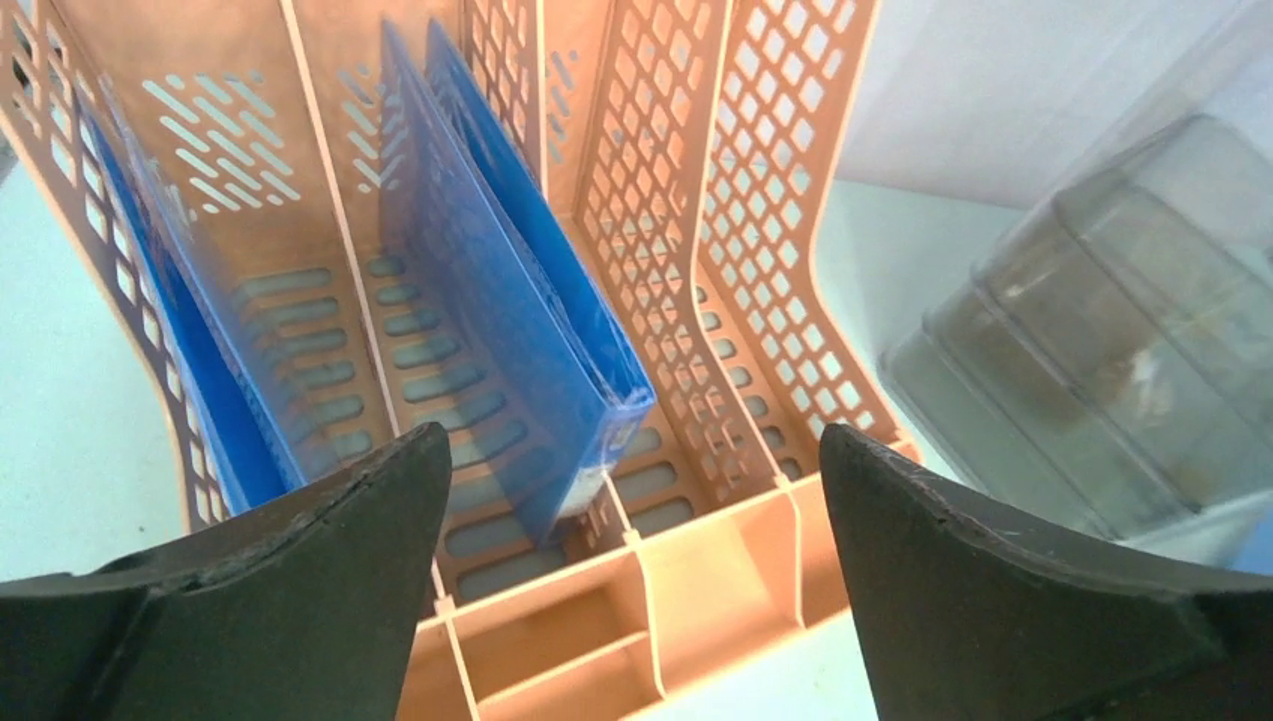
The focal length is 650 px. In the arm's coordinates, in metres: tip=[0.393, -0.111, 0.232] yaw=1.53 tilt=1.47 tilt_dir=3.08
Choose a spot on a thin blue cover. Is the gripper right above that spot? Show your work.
Thin blue cover: at (470, 226)
Spot straight below the gripper: (544, 623)
Error right in the picture: about -0.056 m
Error up in the picture: about 0.137 m
Picture right, in the arm's axes = (cos(yaw), sin(yaw)) = (cos(1.53), sin(1.53)) = (0.041, 0.999)
Picture up, in the arm's axes = (-sin(yaw), cos(yaw)) = (-0.999, 0.041)
Move = error right * picture right + error up * picture up = -0.056 * (0.041, 0.999) + 0.137 * (-0.999, 0.041) = (-0.139, -0.050) m
New position = tip + move = (0.393, -0.111) + (-0.139, -0.050) = (0.254, -0.161) m
Distance to move = sqrt((-0.139)^2 + (-0.050)^2) = 0.148 m
Lined up (within 0.02 m)? 0.148 >= 0.02, so no
